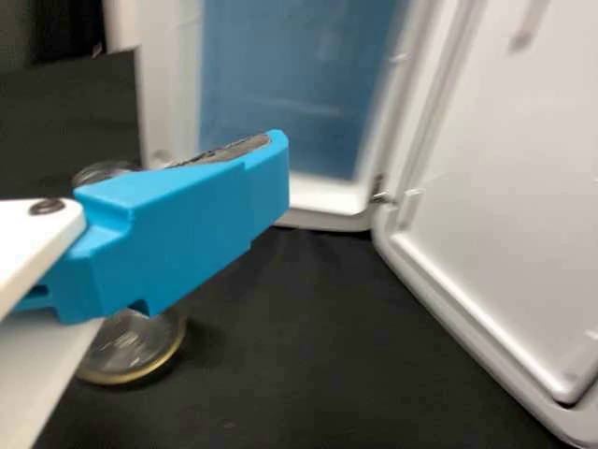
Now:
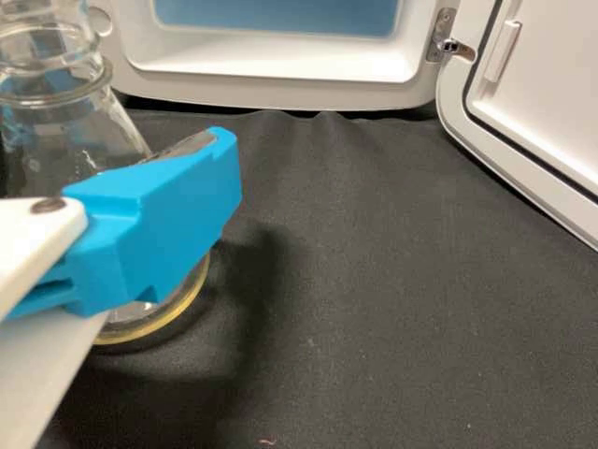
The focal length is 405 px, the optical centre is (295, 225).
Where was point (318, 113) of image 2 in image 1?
[294, 229]
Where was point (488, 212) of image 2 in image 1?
[398, 308]
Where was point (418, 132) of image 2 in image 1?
[362, 248]
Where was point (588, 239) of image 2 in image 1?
[457, 332]
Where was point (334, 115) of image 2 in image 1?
[306, 232]
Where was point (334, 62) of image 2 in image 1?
[309, 195]
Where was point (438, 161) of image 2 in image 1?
[372, 270]
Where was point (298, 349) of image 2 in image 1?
[258, 379]
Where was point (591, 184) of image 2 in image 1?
[455, 295]
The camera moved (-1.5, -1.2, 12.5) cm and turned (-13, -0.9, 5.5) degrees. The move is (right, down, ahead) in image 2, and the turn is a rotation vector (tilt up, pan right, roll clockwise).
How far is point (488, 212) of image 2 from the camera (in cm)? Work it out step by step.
Same point in image 1: (398, 308)
Lens distortion: small
With the camera's turn undone = (398, 308) rotated by (13, 0.9, -5.5) degrees = (406, 205)
Shift in x = 406 - 488 = -82 px
Pixels from centre = 406 - 295 = 111 px
Depth = (focal length * move right - pixels from centre * move ahead) / shift = (405 * (-1.5) - 111 * 12.5) / (-82) = (-607.5 - 1387.5) / (-82) = -1995 / (-82) = 24.3 cm
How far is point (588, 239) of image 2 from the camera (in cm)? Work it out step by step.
Same point in image 1: (457, 332)
Lens distortion: small
With the camera's turn undone = (457, 332) rotated by (13, 0.9, -5.5) degrees = (465, 222)
Shift in x = 465 - 588 = -123 px
Pixels from centre = 465 - 295 = 170 px
Depth = (focal length * move right - pixels from centre * move ahead) / shift = (405 * (-1.5) - 170 * 12.5) / (-123) = (-607.5 - 2125) / (-123) = -2732.5 / (-123) = 22.2 cm
